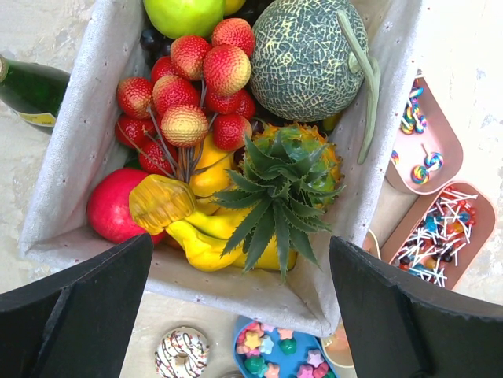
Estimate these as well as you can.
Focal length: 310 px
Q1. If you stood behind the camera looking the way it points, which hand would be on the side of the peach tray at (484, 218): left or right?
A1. right

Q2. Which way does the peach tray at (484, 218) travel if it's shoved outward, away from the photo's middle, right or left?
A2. right

